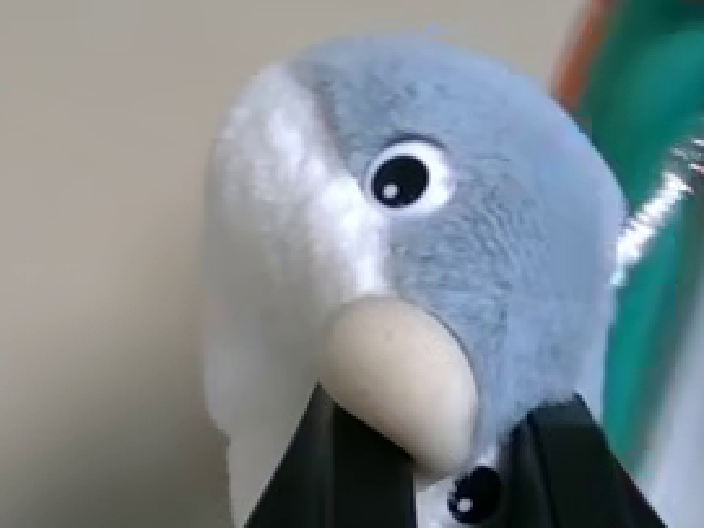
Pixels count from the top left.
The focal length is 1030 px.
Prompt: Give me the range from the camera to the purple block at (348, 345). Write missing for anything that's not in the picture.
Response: missing

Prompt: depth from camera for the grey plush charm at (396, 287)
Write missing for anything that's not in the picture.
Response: about 11.2 centimeters

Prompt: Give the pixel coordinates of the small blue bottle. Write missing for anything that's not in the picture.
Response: missing

